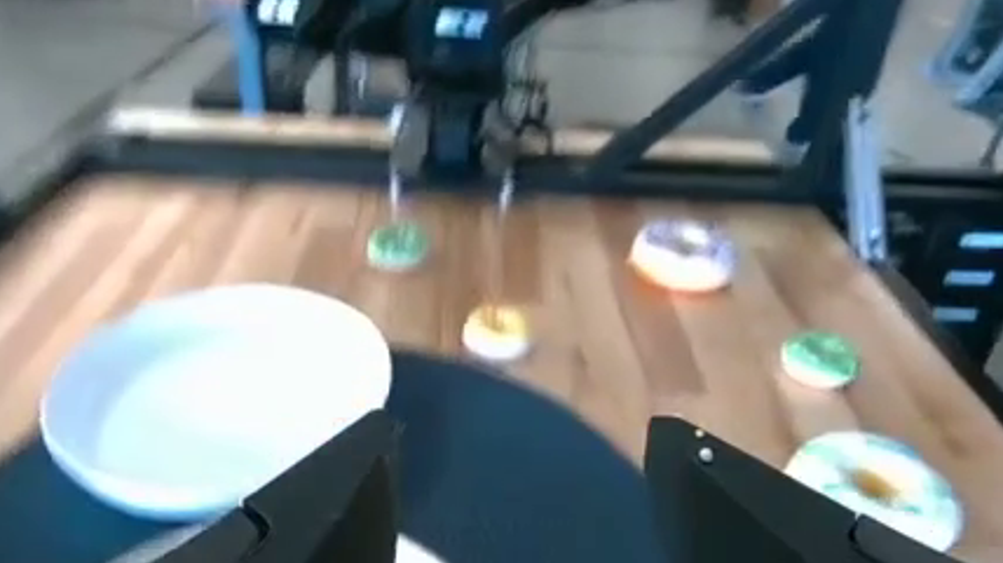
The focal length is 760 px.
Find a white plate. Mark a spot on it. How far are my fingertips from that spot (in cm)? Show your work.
Where the fingertips would meet: at (540, 454), depth ≈ 11.0 cm
White plate: at (216, 383), depth ≈ 47.4 cm
Forward = object depth − fingertip depth = 47.4 − 11.0 = 36.4 cm
Right of the fingertips ≈ -16.8 cm
Down from the fingertips ≈ 2.0 cm
Total distance = √(forward² + right² + down²) = √(36.4² + (-16.8)² + 2.0²) = 40.1 cm
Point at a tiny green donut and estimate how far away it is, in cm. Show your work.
Pixel: (399, 242)
Opposite edges: (369, 247), (427, 247)
Apparent span = 427 − 369 = 58 px
True span ≈ 4.9 cm
Distance = focal length × true span ÷ apparent span = 760 × 4.9 ÷ 58 = 64.2 cm
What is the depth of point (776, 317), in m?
0.587
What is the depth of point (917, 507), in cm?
37.9
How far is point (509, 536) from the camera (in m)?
0.386
